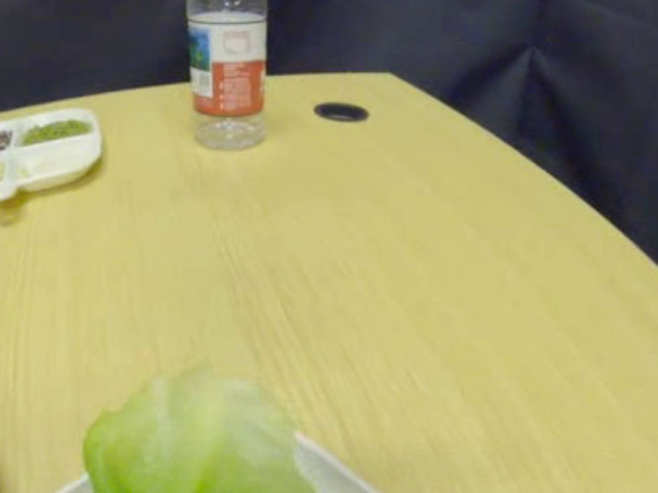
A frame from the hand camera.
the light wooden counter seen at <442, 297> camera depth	0.31 meters
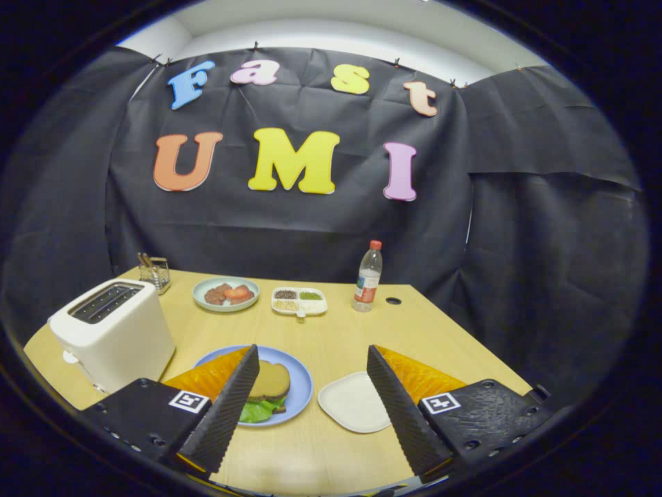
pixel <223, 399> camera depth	0.07 meters
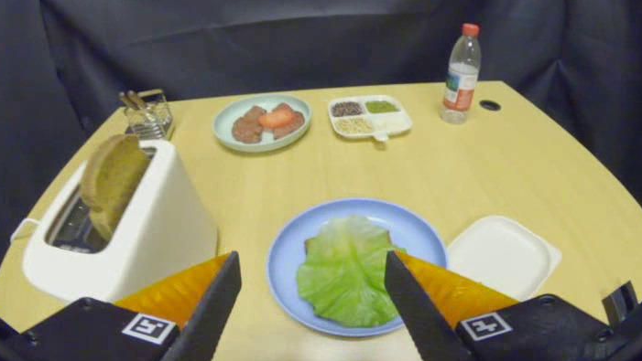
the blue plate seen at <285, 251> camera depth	0.35 meters
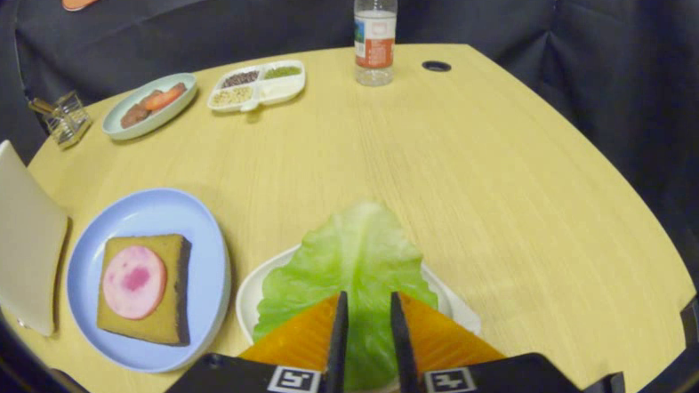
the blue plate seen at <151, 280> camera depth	0.18 meters
